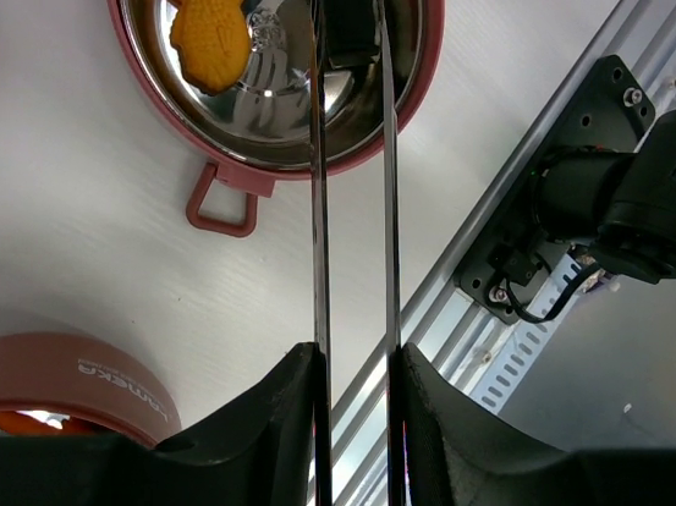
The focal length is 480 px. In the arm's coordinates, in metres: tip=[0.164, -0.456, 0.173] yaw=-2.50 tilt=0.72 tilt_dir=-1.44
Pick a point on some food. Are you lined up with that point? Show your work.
Food: pixel (212, 39)
Where the gripper would land if lowered vertically: (257, 264)
Gap right in the image ≈ -0.020 m
Gap up in the image ≈ 0.117 m
Image right, in the arm's axes = (cos(yaw), sin(yaw)) = (cos(-2.50), sin(-2.50)) = (-0.801, -0.598)
Image up, in the arm's axes = (-sin(yaw), cos(yaw)) = (0.598, -0.801)
Move = gap right * image right + gap up * image up = -0.020 * (-0.801, -0.598) + 0.117 * (0.598, -0.801) = (0.086, -0.082) m
Goal = tip + move = (0.164, -0.456) + (0.086, -0.082) = (0.250, -0.538) m
Length of the move = sqrt(0.086^2 + (-0.082)^2) = 0.119 m
Lined up (within 0.02 m)? 0.119 >= 0.02, so no
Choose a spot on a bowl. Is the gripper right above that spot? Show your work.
Bowl: pixel (249, 128)
Where the gripper would land if lowered vertically: (257, 264)
Gap right in the image ≈ -0.002 m
Gap up in the image ≈ 0.078 m
Image right, in the arm's axes = (cos(yaw), sin(yaw)) = (cos(-2.50), sin(-2.50)) = (-0.801, -0.598)
Image up, in the arm's axes = (-sin(yaw), cos(yaw)) = (0.598, -0.801)
Move = gap right * image right + gap up * image up = -0.002 * (-0.801, -0.598) + 0.078 * (0.598, -0.801) = (0.048, -0.061) m
Goal = tip + move = (0.164, -0.456) + (0.048, -0.061) = (0.212, -0.517) m
Length of the move = sqrt(0.048^2 + (-0.061)^2) = 0.078 m
Lined up (within 0.02 m)? 0.078 >= 0.02, so no
